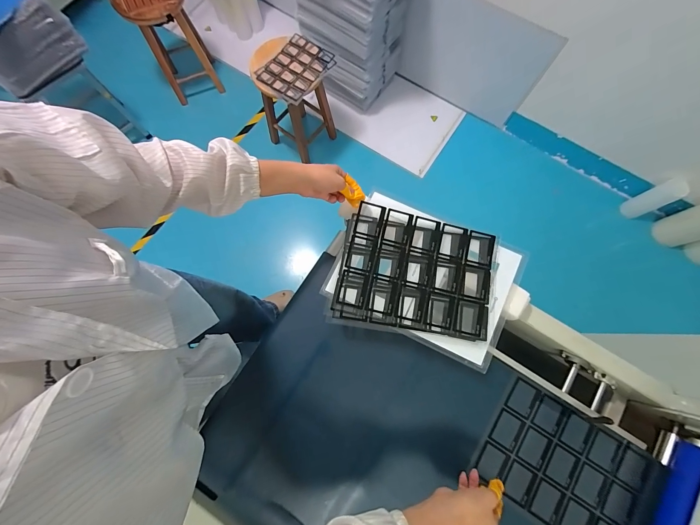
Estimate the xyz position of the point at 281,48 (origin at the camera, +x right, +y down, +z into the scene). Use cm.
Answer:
(-29.4, -91.2, 127.3)

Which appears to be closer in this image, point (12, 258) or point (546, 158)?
point (12, 258)

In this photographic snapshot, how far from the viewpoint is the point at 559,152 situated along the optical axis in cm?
164.0

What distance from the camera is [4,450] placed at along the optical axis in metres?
0.16

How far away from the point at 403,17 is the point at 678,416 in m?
1.82

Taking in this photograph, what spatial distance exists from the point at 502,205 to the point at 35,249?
2.10 m

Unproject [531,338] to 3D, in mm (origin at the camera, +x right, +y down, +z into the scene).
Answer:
(379, 159, 622)

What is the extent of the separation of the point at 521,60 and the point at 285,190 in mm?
1565

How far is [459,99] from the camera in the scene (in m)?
1.74

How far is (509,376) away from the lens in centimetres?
56.7

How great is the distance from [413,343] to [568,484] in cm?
35.8

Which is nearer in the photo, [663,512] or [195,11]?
[663,512]

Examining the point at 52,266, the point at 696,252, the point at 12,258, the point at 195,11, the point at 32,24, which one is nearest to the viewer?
the point at 12,258

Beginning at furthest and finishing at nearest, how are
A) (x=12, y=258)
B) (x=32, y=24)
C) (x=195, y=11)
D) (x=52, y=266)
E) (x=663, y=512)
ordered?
(x=195, y=11)
(x=32, y=24)
(x=663, y=512)
(x=52, y=266)
(x=12, y=258)

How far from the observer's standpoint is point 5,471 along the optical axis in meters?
0.15

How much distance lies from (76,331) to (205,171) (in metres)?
0.25

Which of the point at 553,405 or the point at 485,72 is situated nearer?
the point at 553,405

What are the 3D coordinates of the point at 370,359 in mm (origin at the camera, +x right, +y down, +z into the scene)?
(41, 193, 593)

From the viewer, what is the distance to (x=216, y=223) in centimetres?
145.9

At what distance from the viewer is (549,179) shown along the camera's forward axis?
68.26 inches

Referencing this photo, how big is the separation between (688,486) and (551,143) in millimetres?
1623

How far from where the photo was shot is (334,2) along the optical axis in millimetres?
1289

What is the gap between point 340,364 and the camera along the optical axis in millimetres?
594
